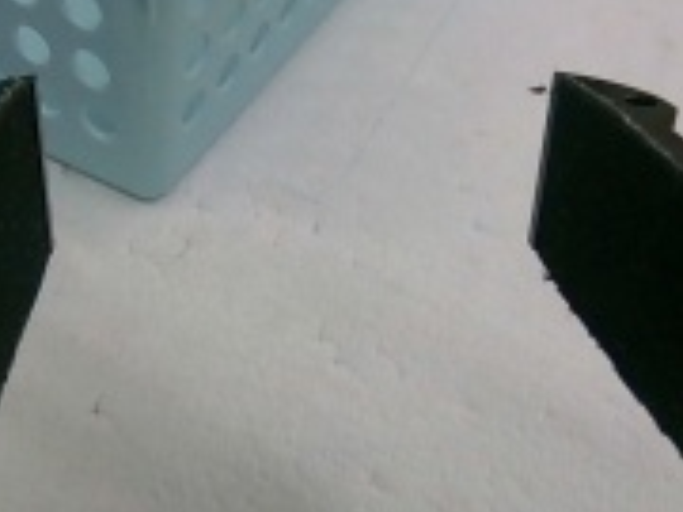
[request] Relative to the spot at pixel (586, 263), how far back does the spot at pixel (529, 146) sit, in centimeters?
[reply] Roughly 11.6 cm.
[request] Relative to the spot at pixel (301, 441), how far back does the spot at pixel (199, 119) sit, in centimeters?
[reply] Roughly 2.8 cm.
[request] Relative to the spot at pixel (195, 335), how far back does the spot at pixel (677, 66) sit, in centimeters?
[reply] Roughly 8.3 cm.
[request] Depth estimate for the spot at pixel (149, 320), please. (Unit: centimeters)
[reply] It's roughly 16.8 cm from the lens.
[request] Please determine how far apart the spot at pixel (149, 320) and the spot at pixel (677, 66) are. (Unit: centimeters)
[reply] ~17.3 cm
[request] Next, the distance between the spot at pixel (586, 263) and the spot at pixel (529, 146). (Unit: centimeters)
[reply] Approximately 12.1 cm.
